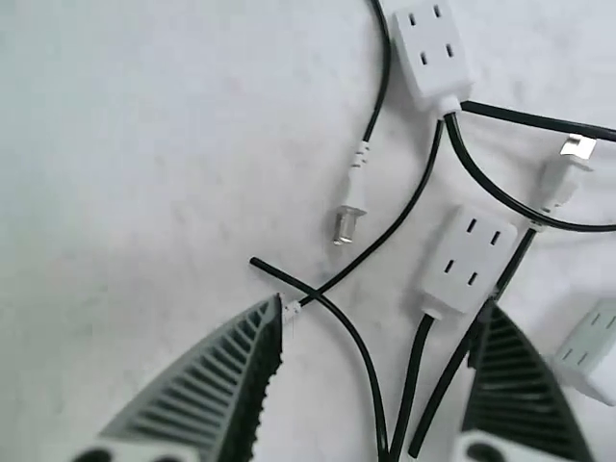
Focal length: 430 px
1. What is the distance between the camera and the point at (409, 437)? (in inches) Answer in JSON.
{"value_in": 8.5}
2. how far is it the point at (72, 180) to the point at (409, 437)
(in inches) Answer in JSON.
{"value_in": 8.7}
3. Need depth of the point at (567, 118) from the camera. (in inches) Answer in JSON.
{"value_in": 8.6}
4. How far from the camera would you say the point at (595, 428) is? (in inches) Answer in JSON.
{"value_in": 8.2}
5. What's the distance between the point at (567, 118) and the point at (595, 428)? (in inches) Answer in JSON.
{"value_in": 6.0}
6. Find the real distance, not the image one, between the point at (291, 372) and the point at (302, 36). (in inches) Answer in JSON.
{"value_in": 6.9}
